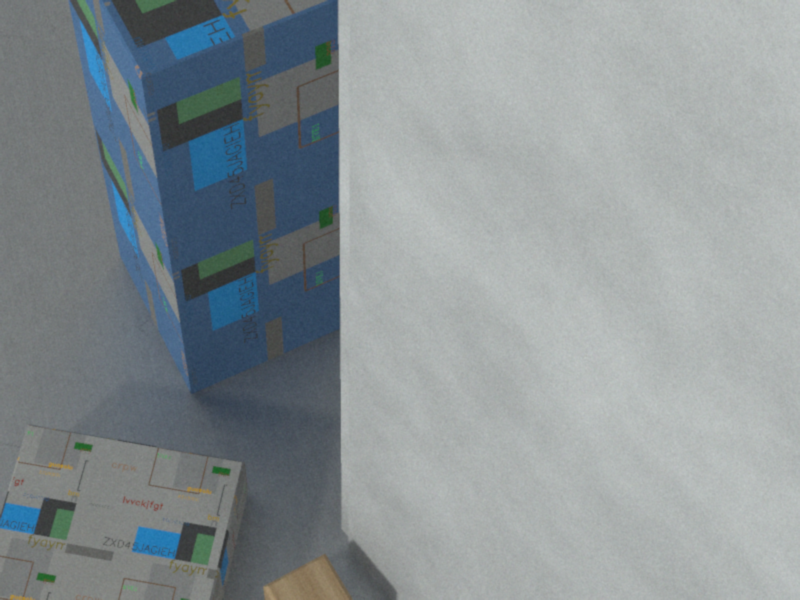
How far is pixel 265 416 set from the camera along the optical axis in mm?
743

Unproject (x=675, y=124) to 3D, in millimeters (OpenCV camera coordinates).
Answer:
(49, -31, 349)

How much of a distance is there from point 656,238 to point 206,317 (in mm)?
343

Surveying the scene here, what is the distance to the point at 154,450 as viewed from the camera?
70.4cm

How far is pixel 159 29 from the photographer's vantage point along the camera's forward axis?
572mm

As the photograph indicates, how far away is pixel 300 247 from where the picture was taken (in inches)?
27.26

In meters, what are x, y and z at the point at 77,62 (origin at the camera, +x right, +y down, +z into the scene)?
(-0.136, -0.100, 0.820)

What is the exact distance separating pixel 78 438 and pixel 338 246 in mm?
117

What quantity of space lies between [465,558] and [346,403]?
63 millimetres

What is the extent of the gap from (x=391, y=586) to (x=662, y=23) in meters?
0.398

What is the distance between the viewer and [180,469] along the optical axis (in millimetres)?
700

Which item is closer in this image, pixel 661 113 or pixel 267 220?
pixel 661 113

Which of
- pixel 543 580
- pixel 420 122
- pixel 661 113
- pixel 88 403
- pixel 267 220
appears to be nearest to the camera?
pixel 661 113

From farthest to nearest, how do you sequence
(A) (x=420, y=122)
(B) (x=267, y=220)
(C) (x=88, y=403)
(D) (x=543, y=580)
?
1. (C) (x=88, y=403)
2. (B) (x=267, y=220)
3. (D) (x=543, y=580)
4. (A) (x=420, y=122)

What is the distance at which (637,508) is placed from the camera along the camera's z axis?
470 mm

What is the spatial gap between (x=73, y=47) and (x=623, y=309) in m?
0.465

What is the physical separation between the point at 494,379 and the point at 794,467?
119mm

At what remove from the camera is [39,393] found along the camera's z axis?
2.446ft

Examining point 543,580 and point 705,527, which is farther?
point 543,580

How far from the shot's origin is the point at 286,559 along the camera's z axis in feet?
2.346

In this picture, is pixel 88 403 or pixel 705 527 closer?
pixel 705 527

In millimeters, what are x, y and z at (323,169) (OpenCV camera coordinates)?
(-26, -44, 656)

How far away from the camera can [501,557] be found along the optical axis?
22.72 inches
